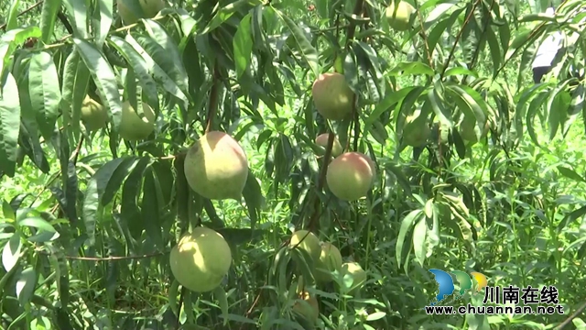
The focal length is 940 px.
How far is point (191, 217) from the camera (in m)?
1.296
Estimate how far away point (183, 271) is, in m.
1.258
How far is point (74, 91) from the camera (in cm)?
107.0
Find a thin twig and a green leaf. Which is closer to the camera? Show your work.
Thin twig: at (213, 97), depth ≈ 132.0 cm
Green leaf: at (102, 79), depth ≈ 102.3 cm
Compare the depths: 102.3 < 132.0
Closer to the camera: green leaf
